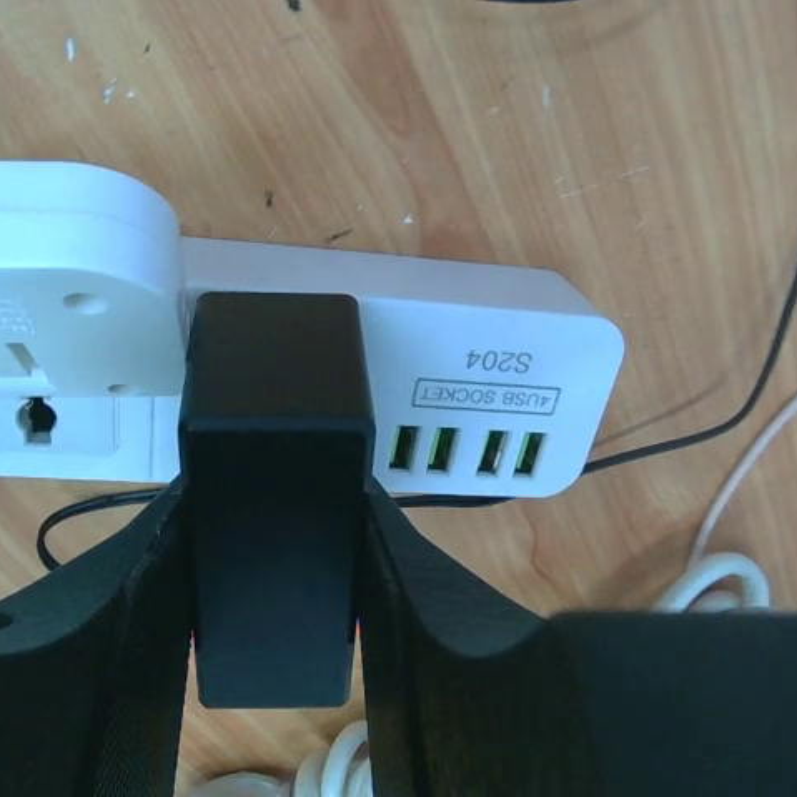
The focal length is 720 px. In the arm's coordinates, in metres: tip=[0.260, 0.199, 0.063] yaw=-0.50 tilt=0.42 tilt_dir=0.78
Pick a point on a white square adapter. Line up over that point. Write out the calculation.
White square adapter: at (39, 393)
Spot straight below the gripper: (281, 487)
Gap right in the picture ≈ -0.046 m
Gap up in the picture ≈ 0.023 m
Picture right, in the arm's axes = (cos(yaw), sin(yaw)) = (cos(-0.50), sin(-0.50)) = (0.878, -0.479)
Picture up, in the arm's axes = (-sin(yaw), cos(yaw)) = (0.479, 0.878)
Move = gap right × picture right + gap up × picture up = -0.046 × (0.878, -0.479) + 0.023 × (0.479, 0.878) = (-0.029, 0.042) m
New position = tip + move = (0.260, 0.199) + (-0.029, 0.042) = (0.231, 0.241) m
Length of the move = √((-0.029)² + 0.042²) = 0.051 m
Already lined up (within 0.02 m)? 0.051 ≥ 0.02, so no
